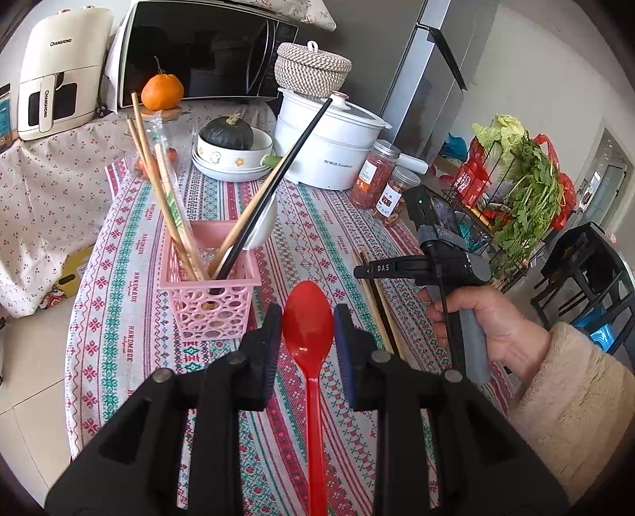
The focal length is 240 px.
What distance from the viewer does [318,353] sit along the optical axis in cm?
11.3

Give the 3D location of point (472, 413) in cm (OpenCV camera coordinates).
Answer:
(4.7, 4.6, 4.5)

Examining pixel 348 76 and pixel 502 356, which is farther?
pixel 348 76

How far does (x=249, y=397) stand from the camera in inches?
2.44

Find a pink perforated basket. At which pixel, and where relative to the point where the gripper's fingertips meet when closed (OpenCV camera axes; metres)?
[210, 290], offset (-0.072, -0.004, 0.042)

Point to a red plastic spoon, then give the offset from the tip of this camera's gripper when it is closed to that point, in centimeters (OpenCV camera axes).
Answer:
(308, 337), offset (0.1, 0.8, -1.6)

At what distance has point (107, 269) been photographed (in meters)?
0.226

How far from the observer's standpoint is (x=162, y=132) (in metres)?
0.148

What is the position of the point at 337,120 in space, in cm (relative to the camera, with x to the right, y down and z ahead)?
(5.5, -22.8, 38.6)

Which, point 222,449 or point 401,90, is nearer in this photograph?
point 222,449

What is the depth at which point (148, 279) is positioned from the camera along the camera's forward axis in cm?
24.3

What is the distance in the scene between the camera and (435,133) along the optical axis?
3.063 feet

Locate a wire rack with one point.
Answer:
(494, 250)

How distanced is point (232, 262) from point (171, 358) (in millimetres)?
119

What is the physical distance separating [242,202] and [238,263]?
0.744ft

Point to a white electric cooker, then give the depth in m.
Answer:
(330, 147), 0.425 m

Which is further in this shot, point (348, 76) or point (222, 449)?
point (348, 76)

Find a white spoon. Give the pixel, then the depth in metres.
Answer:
(262, 226), 0.170 metres

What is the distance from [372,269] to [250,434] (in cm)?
20.5

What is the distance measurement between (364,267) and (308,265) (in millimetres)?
98

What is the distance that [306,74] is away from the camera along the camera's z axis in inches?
15.58

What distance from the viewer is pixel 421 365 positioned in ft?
0.862
